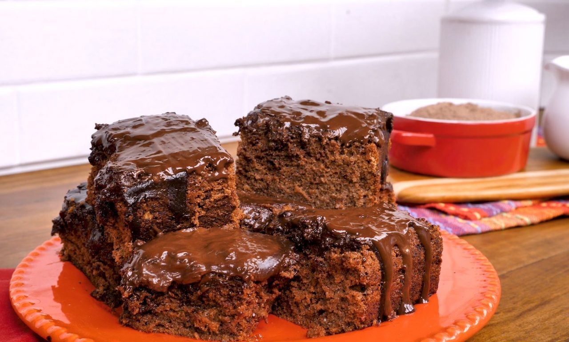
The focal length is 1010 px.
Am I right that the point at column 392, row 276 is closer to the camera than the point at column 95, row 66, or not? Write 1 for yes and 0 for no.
1
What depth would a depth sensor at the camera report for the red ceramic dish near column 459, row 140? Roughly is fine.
~28 in.
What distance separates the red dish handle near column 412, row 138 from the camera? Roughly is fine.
~28 in.
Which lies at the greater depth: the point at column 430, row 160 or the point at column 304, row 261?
The point at column 430, row 160.
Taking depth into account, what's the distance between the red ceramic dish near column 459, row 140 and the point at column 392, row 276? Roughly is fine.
~9 in.
